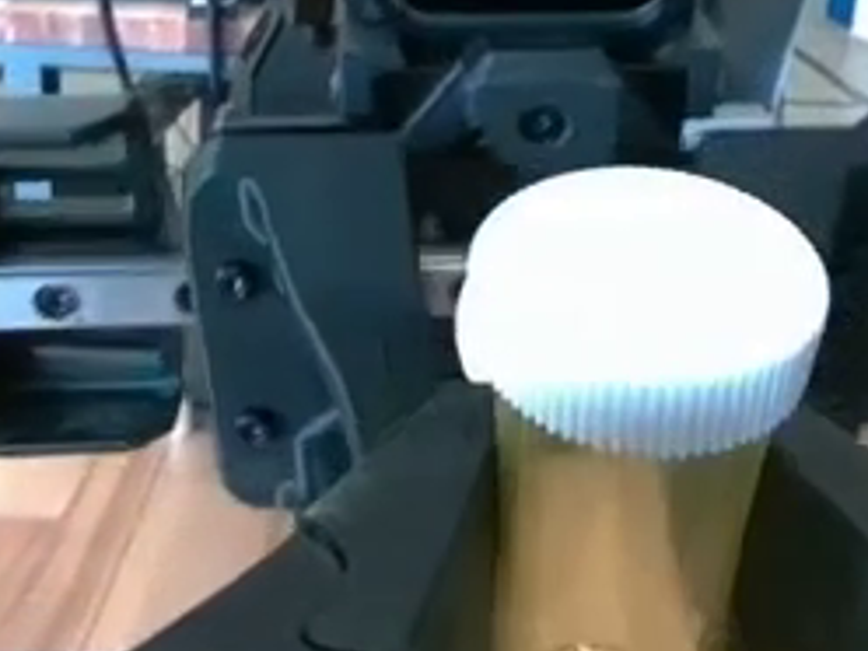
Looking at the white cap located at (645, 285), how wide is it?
2.7 cm

